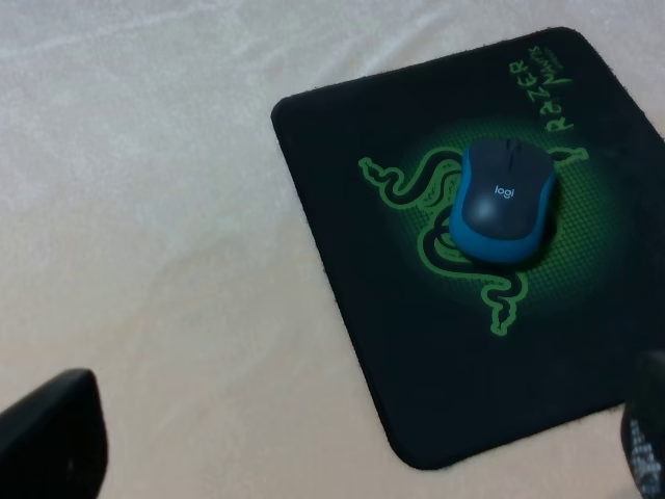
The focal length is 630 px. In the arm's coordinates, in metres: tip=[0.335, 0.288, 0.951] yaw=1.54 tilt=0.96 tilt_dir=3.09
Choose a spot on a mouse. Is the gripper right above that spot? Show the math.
Mouse: pixel (500, 205)
Going straight down, the gripper lands: below the picture
Gap right in the picture ≈ 0.097 m
Gap up in the picture ≈ 0.177 m
Picture right, in the arm's axes = (cos(yaw), sin(yaw)) = (cos(1.54), sin(1.54)) = (0.031, 1.000)
Picture up, in the arm's axes = (-sin(yaw), cos(yaw)) = (-1.000, 0.031)
Move = gap right × picture right + gap up × picture up = 0.097 × (0.031, 1.000) + 0.177 × (-1.000, 0.031) = (-0.174, 0.102) m
Goal = tip + move = (0.335, 0.288) + (-0.174, 0.102) = (0.161, 0.390) m
Length of the move = √((-0.174)² + 0.102²) = 0.202 m
Lined up (within 0.02 m)? 0.202 ≥ 0.02, so no
